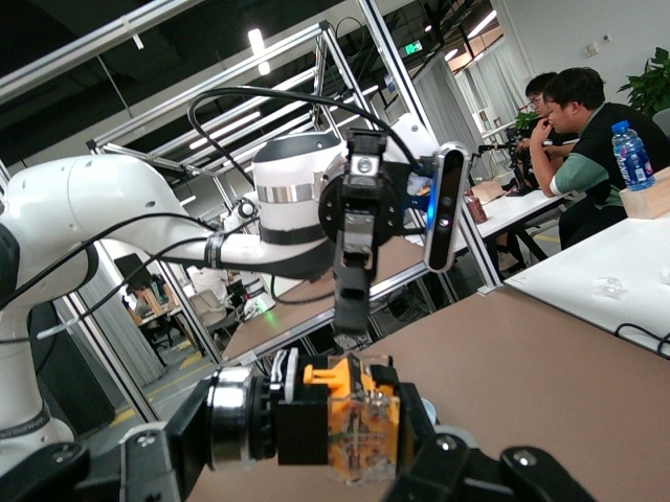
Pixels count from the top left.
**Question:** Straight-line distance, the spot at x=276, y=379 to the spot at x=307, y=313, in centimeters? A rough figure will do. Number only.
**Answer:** 200

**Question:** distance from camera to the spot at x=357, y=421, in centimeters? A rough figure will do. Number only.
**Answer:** 13

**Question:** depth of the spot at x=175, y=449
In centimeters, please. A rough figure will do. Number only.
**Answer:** 12

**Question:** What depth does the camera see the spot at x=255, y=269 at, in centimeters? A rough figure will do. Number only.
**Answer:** 45

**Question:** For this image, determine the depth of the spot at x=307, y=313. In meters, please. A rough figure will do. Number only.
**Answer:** 2.11

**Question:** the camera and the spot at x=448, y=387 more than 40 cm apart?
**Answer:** Yes.

